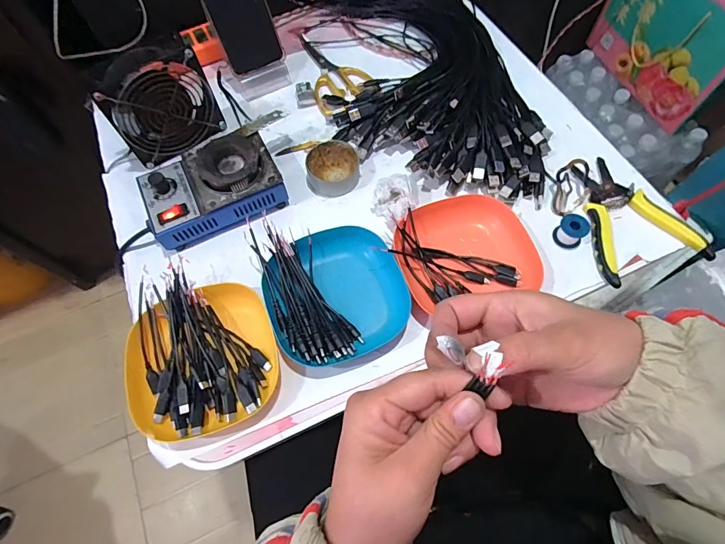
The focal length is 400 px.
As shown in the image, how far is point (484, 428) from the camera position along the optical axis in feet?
0.726

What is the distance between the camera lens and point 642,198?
1.501 feet

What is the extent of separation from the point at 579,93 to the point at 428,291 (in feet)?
2.623

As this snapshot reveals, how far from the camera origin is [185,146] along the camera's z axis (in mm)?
524

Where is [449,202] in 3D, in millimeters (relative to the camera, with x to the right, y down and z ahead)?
(98, -78, 453)

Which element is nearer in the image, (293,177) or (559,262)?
(559,262)

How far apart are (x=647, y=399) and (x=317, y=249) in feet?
1.027

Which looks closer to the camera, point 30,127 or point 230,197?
point 230,197

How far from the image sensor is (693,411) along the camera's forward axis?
0.698 ft

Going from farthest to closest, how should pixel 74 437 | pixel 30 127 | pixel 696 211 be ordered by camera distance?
pixel 74 437 → pixel 696 211 → pixel 30 127

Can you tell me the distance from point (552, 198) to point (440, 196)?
13.0 cm

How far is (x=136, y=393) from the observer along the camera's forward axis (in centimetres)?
37.2

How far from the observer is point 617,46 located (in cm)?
89.6

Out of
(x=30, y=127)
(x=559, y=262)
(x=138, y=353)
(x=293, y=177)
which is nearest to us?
(x=138, y=353)

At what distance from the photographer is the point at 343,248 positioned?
438mm

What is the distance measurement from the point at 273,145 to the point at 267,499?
41.4cm

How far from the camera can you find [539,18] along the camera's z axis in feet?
2.755

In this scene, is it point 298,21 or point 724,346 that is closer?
point 724,346

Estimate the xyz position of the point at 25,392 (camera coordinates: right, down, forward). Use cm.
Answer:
(-75.0, 26.7, 89.6)

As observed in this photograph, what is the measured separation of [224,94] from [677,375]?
1.952 ft

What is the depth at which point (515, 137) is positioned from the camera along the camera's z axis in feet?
1.506

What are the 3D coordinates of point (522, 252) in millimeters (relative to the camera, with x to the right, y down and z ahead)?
(170, -20, 427)

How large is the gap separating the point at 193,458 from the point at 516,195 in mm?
438
